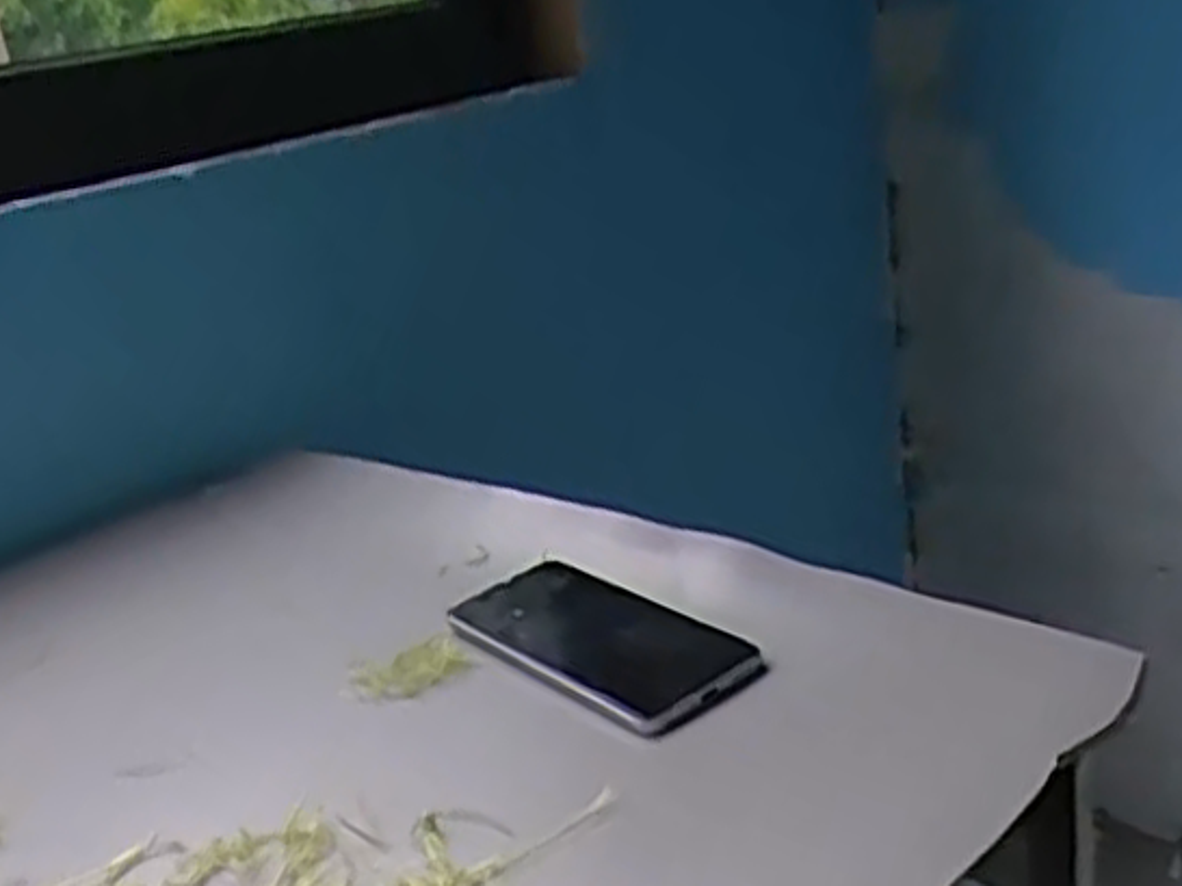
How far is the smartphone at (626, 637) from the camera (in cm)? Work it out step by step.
Edges: (447, 612), (765, 669)
Real size across the view ≈ 15.4 cm
Size in the image = sqrt((765 - 447)^2 + (669 - 612)^2) = 323 px
Focal length ≈ 1330 px
Depth = focal length * real size / size in the image = 1330 * 15.4 / 323 = 63.4 cm
